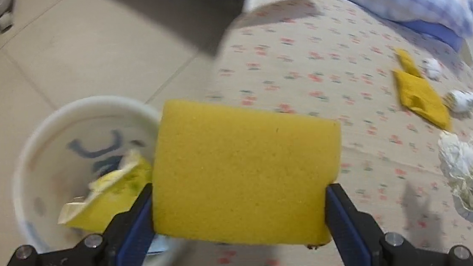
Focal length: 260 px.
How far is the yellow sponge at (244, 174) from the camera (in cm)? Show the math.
Real size ≈ 5.7 cm
Endpoints: (236, 243), (253, 109)
Apparent size = √((253 − 236)² + (243 − 109)²) = 135 px
Depth = focal length × real size / apparent size = 260 × 5.7 / 135 = 11.0 cm
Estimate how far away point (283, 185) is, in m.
0.105
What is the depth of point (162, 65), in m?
0.652
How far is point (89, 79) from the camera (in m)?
0.581
